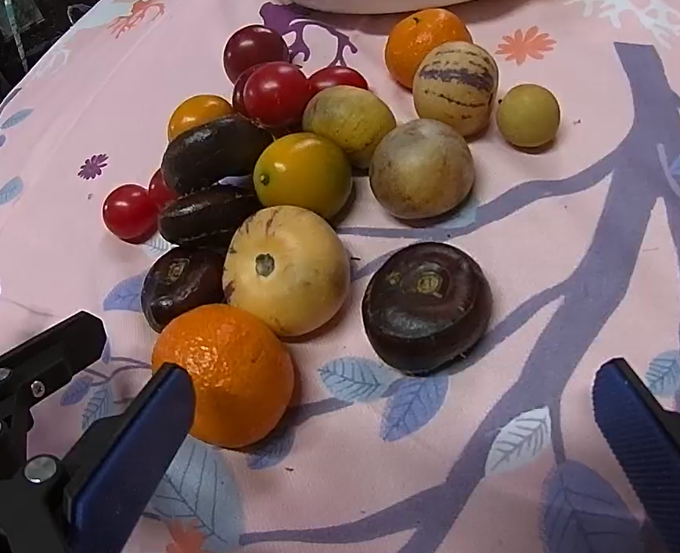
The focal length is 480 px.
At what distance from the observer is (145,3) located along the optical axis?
1.533 feet

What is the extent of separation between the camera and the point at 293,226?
161 millimetres

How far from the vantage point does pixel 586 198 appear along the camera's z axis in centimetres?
16.4

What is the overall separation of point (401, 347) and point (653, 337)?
0.081m

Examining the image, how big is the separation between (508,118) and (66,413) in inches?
9.09

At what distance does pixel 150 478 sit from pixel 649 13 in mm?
311

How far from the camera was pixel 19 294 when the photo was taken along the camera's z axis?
0.818 ft

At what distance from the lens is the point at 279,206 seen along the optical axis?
0.551 feet

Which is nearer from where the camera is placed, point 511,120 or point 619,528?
point 619,528

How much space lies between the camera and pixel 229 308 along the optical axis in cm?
15.2

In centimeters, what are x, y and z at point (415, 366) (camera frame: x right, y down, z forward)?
(2.3, 2.8, 14.5)

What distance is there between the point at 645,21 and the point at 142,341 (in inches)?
12.03

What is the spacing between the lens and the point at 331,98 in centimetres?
19.0

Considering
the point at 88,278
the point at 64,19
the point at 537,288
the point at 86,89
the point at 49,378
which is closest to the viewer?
the point at 49,378

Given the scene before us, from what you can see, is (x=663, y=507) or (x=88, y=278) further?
(x=88, y=278)

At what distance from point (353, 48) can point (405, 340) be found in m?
0.185

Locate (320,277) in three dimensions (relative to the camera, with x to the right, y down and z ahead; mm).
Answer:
(-6, 0, 157)

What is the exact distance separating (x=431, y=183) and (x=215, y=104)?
12.9cm

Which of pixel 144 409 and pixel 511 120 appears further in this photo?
pixel 511 120

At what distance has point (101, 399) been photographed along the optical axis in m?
0.186

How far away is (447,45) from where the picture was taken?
0.181 metres

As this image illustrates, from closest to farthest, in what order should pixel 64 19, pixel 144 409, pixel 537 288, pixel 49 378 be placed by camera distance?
1. pixel 144 409
2. pixel 49 378
3. pixel 537 288
4. pixel 64 19

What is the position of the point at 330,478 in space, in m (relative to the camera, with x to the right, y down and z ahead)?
(-0.004, 0.064, 0.143)
